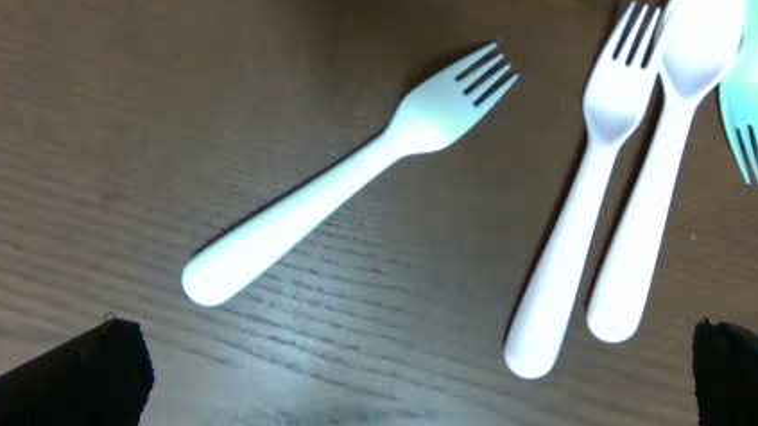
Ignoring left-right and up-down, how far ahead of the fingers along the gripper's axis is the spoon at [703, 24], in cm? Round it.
16 cm.
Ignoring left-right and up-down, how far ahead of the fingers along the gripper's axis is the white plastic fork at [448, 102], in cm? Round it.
14 cm.
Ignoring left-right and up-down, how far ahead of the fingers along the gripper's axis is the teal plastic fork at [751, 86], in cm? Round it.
15 cm.
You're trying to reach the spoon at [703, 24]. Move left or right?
Right.
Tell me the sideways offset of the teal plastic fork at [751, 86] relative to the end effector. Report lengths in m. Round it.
0.14 m right.
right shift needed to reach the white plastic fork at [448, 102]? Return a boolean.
True
